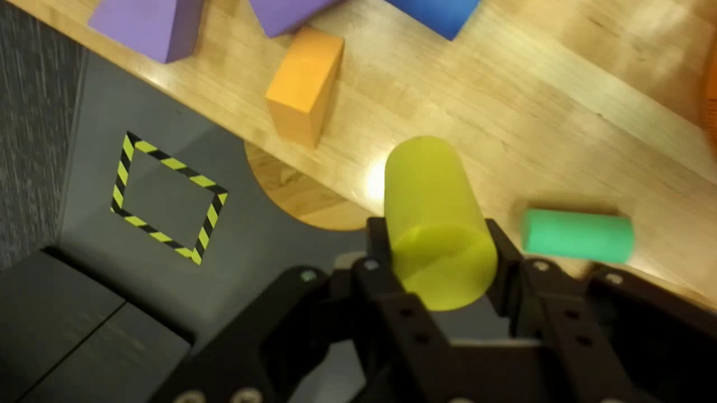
Q: Turning the picture a quarter turn counterclockwise, is the yellow cylindrical block at (444, 253) then below or above the green cylindrical block at (594, 237)?
A: below
Q: If something were placed exactly halfway between the purple block at (153, 26) and the green cylindrical block at (594, 237), would it appear to the left of the purple block at (153, 26)?
A: no
Q: If the image is turned a quarter turn counterclockwise, does the orange block at (297, 95) end up lower or higher than the purple block at (153, 26)?
A: higher
Q: If a card slides sideways across the lens and the orange block at (297, 95) is still visible after the yellow cylindrical block at (444, 253) is hidden, which side did the card come from, right or left?
A: right
Q: Suppose the picture is drawn on a screen starting at its top row. Which shows up first, the orange block at (297, 95) or the green cylindrical block at (594, 237)?
A: the orange block
